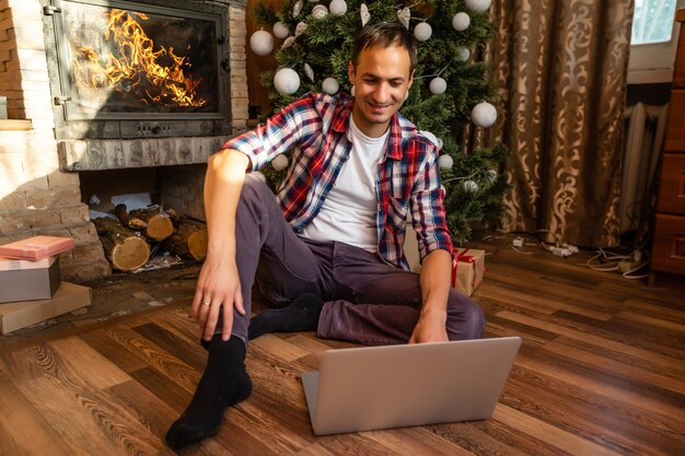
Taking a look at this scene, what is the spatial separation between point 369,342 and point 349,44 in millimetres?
1244

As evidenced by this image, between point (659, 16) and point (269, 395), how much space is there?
2.38m

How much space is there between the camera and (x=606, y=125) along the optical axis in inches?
92.6

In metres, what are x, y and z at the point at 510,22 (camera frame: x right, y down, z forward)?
(0.83, -1.02, 2.62)

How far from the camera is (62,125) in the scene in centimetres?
196

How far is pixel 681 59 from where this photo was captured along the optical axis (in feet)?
5.93

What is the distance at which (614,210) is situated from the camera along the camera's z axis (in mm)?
2393

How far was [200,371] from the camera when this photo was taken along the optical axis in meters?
1.27

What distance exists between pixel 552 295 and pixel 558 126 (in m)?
0.97

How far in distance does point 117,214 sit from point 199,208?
38cm

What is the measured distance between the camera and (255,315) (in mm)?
1609

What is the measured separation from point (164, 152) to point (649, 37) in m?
2.22

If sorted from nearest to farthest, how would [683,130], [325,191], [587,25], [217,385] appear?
[217,385] → [325,191] → [683,130] → [587,25]

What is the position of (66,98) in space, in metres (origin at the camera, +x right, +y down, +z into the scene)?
(-1.01, -0.47, 1.94)

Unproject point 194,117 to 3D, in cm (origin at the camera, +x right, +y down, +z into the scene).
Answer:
(-66, -49, 236)

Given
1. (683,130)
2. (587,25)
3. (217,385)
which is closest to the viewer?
(217,385)

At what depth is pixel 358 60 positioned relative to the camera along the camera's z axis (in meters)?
1.30

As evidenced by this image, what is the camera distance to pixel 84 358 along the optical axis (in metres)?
1.34

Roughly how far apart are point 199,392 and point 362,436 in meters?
0.32

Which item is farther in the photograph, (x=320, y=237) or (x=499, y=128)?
(x=499, y=128)

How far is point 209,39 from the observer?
2.37 metres

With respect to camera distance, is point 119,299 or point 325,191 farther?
point 119,299
